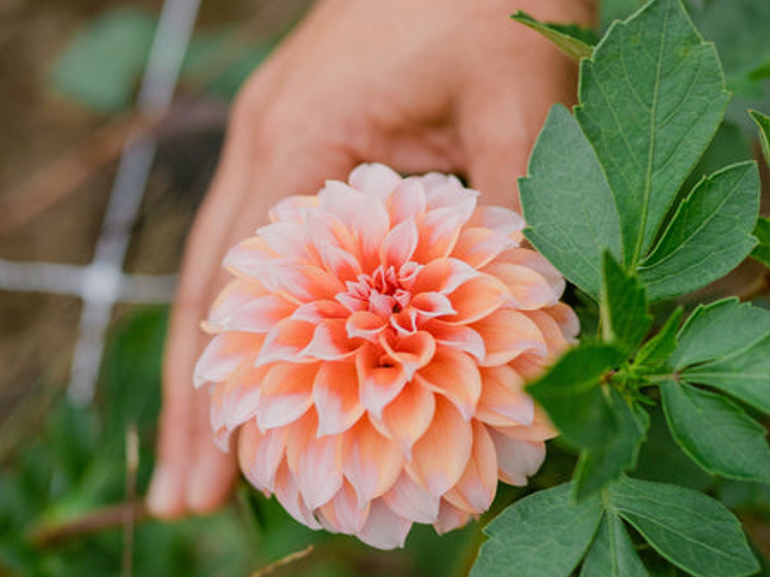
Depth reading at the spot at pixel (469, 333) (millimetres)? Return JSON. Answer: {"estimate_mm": 312}
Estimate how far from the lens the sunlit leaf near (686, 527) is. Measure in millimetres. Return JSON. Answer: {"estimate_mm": 310}
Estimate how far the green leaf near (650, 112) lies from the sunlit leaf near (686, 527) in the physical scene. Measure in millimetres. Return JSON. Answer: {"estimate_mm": 90}
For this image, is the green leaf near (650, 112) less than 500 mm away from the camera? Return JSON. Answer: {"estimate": true}
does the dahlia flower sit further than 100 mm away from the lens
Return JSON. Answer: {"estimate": true}
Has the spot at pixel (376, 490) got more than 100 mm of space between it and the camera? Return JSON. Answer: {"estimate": true}
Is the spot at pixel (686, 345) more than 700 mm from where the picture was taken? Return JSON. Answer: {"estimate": false}
